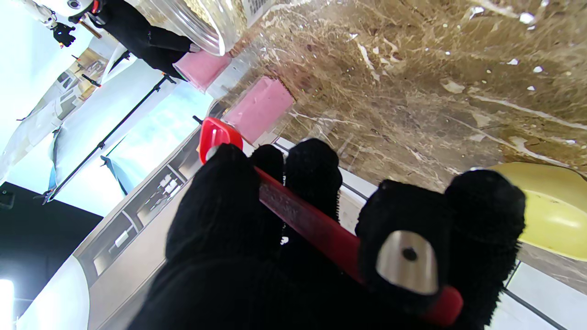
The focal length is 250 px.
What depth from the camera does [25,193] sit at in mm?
2742

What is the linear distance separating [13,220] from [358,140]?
3.935 metres

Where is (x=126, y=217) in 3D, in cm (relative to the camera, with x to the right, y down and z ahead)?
(-74.5, 21.4, 108.6)

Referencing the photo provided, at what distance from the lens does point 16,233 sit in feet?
8.687

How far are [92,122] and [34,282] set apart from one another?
192.0 cm

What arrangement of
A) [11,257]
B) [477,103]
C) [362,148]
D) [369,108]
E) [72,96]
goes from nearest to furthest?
[477,103], [369,108], [362,148], [72,96], [11,257]

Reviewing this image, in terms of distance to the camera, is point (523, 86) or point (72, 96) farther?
point (72, 96)

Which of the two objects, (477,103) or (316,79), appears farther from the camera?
(316,79)

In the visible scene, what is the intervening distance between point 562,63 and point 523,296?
485 mm

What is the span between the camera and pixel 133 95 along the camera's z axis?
2.310m

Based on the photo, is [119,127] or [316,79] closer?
[316,79]

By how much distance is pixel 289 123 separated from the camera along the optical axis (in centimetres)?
51.7

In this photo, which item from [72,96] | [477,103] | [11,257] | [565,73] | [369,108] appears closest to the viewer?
[565,73]

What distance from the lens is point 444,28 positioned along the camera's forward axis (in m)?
0.151

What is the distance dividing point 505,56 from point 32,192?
4.092 m

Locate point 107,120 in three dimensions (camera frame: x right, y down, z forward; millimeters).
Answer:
(-1817, -464, 2376)

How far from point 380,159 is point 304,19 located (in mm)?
235

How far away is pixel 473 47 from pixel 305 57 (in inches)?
6.51

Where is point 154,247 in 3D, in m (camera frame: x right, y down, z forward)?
(-0.540, 0.299, 0.946)

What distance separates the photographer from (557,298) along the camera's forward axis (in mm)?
408

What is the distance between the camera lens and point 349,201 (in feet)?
2.102

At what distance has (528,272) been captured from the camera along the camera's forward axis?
44.1 centimetres

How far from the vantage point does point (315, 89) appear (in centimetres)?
32.3
